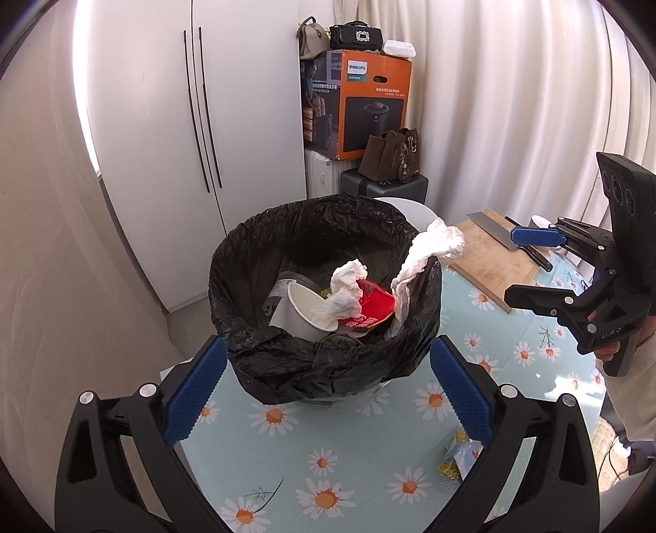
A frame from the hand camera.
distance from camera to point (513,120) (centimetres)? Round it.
68 centimetres.

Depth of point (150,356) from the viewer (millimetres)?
692 millimetres.

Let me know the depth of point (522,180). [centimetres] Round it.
75 centimetres.

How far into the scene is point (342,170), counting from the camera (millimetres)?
1212 millimetres.

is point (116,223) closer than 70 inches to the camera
Yes.

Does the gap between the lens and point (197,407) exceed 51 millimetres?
Yes.

